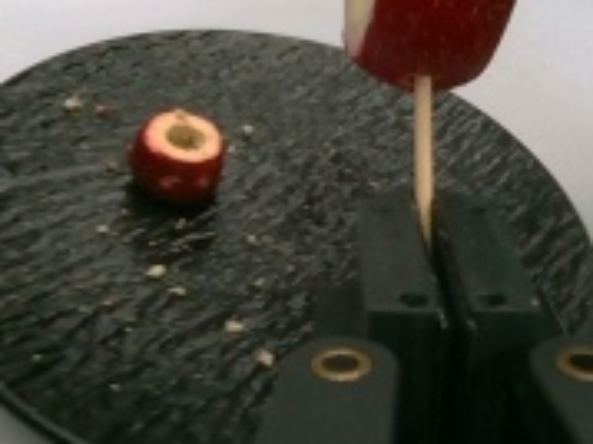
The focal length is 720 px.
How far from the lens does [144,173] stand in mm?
228

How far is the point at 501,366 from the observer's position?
0.249ft

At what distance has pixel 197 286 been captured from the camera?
210 mm

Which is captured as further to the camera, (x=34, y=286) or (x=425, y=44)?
(x=34, y=286)

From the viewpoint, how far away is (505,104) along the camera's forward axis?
35.0cm

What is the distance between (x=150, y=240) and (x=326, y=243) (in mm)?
56

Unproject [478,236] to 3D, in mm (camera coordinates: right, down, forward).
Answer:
(24, 2, 91)

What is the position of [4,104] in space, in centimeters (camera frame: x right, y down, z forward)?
(-9.4, -3.8, 23.9)

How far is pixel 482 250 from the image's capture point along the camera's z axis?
0.290 ft

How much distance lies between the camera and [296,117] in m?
0.283

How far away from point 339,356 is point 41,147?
186 millimetres

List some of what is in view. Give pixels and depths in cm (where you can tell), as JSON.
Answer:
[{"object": "skewer", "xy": [419, 144]}, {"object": "plate", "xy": [24, 309], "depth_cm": 18.6}]

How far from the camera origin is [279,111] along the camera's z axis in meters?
0.283

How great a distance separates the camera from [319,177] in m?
0.261

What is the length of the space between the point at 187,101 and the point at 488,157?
117mm

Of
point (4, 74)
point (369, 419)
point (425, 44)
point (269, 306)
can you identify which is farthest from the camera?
point (4, 74)

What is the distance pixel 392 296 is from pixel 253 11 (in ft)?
1.041

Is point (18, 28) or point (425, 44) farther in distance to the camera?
point (18, 28)
